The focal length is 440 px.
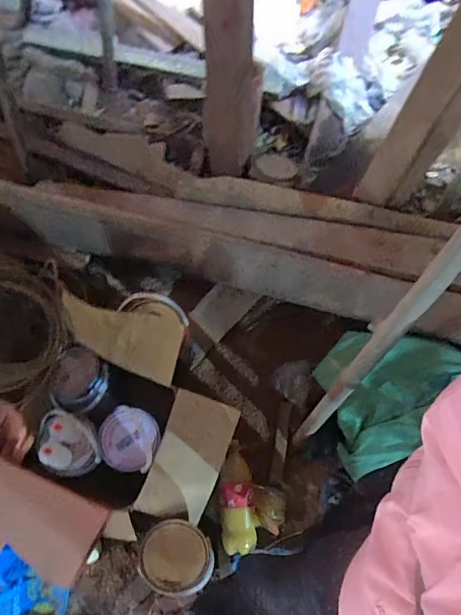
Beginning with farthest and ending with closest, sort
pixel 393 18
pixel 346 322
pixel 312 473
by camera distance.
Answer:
1. pixel 393 18
2. pixel 346 322
3. pixel 312 473

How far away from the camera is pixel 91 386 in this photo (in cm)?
116.4

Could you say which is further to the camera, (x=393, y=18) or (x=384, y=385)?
(x=393, y=18)

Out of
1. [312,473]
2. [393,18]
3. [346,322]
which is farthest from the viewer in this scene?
[393,18]

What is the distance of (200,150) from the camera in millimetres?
1575

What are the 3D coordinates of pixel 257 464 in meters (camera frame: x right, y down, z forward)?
(0.080, 0.471, 1.195)

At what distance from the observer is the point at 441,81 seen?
124.1cm

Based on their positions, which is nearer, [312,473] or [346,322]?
[312,473]

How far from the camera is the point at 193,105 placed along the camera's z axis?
1.654 meters

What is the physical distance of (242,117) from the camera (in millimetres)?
1518

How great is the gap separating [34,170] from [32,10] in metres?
0.580

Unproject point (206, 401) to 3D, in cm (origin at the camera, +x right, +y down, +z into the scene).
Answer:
(-6.5, 27.7, 115.6)

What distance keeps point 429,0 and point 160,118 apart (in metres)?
0.947

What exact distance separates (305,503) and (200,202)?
904 millimetres

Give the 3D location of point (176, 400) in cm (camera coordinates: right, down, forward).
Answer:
(-14.0, 26.9, 113.6)

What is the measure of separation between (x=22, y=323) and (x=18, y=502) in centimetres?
79.1

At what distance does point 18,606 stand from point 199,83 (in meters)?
1.647

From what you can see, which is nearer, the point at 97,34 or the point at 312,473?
the point at 312,473

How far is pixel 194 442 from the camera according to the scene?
109.9 cm

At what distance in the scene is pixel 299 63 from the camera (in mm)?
1565

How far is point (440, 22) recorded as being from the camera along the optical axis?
1.780 metres

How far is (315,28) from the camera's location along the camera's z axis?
5.607ft

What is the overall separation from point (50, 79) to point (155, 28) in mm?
382
